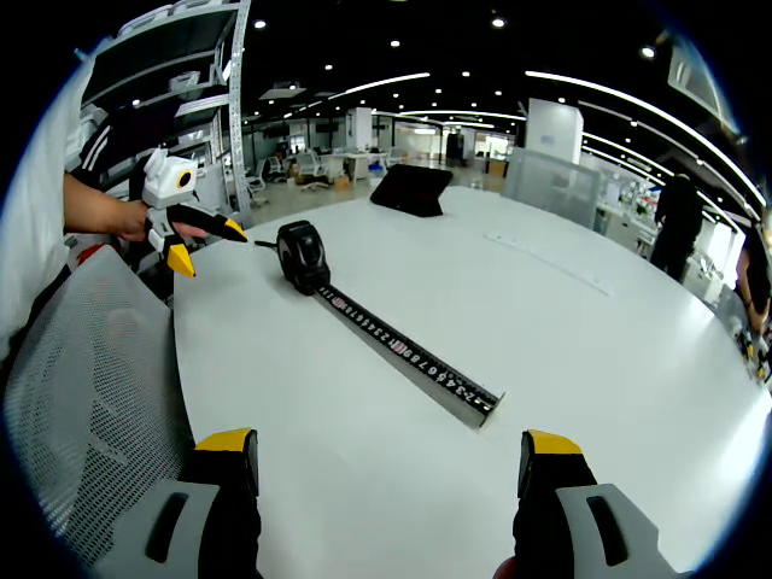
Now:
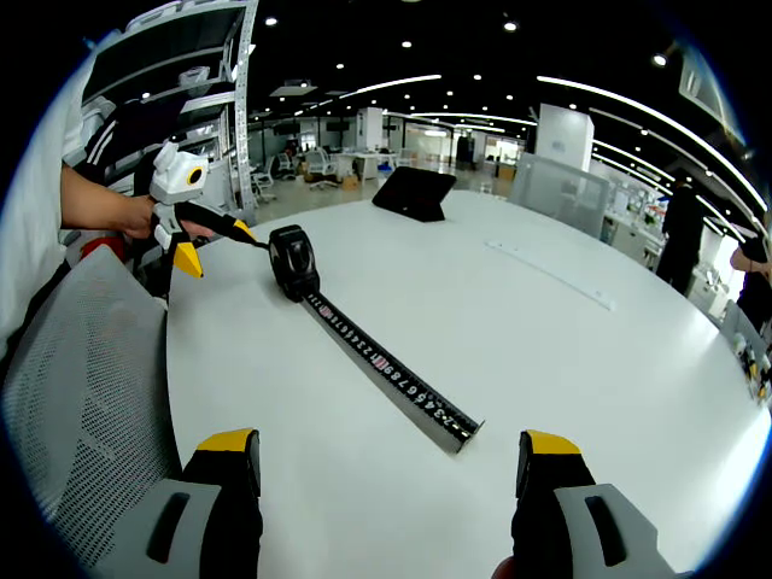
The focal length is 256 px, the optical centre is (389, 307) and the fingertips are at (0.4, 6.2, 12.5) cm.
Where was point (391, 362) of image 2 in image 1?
[409, 346]
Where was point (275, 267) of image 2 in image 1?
[284, 262]
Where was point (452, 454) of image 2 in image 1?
[475, 427]
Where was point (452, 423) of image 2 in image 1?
[474, 398]
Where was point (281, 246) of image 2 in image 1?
[292, 241]
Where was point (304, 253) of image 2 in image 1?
[315, 247]
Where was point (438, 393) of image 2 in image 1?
[458, 372]
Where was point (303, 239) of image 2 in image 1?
[313, 233]
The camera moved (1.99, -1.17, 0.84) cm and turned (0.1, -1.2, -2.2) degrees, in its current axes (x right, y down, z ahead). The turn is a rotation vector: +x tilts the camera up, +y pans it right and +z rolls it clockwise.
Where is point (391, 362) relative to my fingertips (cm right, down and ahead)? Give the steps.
Match in image 1: (409, 346)
Lens distortion: small
With the camera's turn undone = (409, 346) rotated by (-0.1, 1.2, 2.2) degrees = (413, 347)
Shift in x = 413 - 391 = 22 px
Pixels from centre = 413 - 389 = 24 px
Depth = (focal length · move right - pixels from centre · move ahead) / shift = (256 · 1.99 - 24 · 0.84) / 22 = (509.44 - 20.16) / 22 = 489.28 / 22 = 22.2 cm
Right of the camera = (x - centre x) · depth / focal length = (391 - 389) · 22.2 / 256 = 0.2 cm
Down from the camera = (y - centre y) · depth / focal length = (362 - 307) · 22.2 / 256 = 4.8 cm
Offset = (right, down, depth) - fingertips = (0.2, 4.8, 22.2) - (0.4, 6.2, 12.5) = (-0.2, -1.4, 9.7) cm
If I closed now, would that point be between the fingertips? no
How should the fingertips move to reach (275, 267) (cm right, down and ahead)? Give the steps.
Match in image 1: (284, 262)
Lens distortion: too large to triangulate
Depth ≈ 31.1 cm
Right of the camera ≈ -15.0 cm
Down from the camera ≈ -5.3 cm
Offset = (right, down, depth) - fingertips = (-15.0, -5.3, 31.1) - (0.4, 6.2, 12.5) = (-15.4, -11.5, 18.6) cm
If I closed now, would that point be between the fingertips? no
